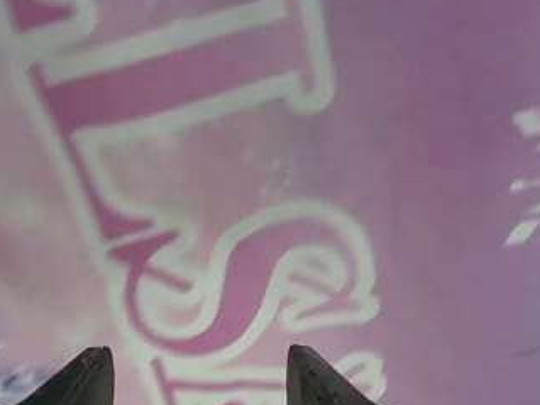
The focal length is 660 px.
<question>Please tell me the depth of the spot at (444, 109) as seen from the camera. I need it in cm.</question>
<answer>18.7</answer>
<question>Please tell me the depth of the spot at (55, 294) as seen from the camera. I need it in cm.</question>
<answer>18.0</answer>
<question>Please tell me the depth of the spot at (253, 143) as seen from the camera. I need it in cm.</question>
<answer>17.8</answer>
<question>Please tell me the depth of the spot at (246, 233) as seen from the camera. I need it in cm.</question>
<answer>18.7</answer>
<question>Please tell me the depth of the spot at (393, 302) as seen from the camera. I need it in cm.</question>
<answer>20.7</answer>
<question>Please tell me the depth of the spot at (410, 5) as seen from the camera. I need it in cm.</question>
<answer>17.5</answer>
